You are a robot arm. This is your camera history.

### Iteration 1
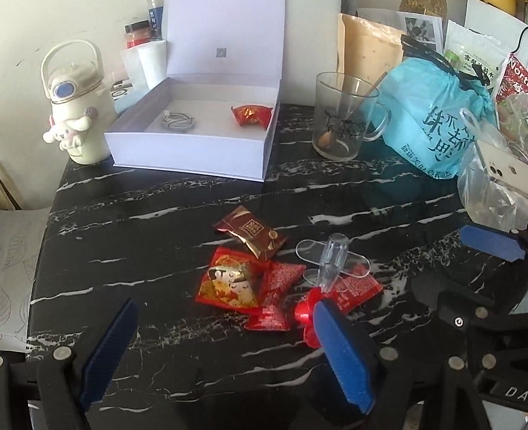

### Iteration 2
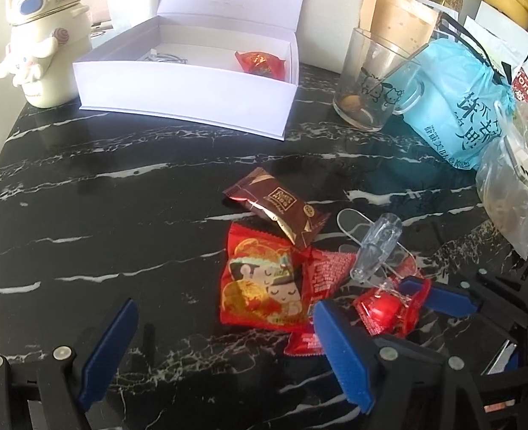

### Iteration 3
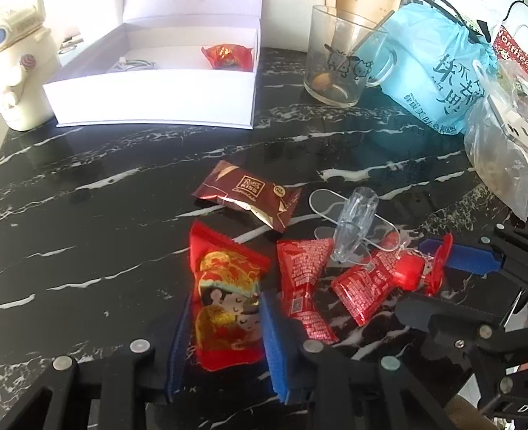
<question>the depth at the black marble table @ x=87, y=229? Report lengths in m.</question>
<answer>0.158 m.</answer>
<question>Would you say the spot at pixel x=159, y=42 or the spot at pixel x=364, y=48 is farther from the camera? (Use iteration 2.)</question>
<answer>The spot at pixel x=159, y=42.</answer>
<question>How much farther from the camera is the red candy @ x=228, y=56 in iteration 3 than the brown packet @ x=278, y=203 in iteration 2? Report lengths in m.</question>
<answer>0.103 m.</answer>
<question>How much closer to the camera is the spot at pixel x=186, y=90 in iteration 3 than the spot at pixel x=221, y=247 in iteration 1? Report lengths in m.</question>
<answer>0.054 m.</answer>
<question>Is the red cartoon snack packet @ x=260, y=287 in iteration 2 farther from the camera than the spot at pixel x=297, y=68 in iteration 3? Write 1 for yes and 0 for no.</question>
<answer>0</answer>
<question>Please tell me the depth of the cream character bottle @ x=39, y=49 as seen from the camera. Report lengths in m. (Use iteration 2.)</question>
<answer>0.135 m.</answer>
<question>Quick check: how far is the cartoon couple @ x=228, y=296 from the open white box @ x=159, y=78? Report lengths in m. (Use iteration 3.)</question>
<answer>0.185 m.</answer>
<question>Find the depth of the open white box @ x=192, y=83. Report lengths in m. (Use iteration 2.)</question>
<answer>0.199 m.</answer>
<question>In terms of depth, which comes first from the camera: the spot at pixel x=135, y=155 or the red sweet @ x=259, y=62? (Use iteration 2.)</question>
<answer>The spot at pixel x=135, y=155.</answer>
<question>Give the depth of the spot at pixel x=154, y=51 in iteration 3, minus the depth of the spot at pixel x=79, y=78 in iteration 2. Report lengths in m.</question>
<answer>0.141 m.</answer>
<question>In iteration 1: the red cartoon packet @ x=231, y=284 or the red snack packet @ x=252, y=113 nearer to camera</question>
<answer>The red cartoon packet.</answer>
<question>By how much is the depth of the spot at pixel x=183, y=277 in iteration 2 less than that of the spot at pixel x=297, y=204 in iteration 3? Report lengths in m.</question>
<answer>0.050 m.</answer>
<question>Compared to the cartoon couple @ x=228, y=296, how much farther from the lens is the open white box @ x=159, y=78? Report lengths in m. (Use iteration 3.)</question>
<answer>0.071 m.</answer>
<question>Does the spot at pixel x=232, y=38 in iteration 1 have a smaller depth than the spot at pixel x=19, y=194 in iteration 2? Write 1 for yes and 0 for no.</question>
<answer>0</answer>
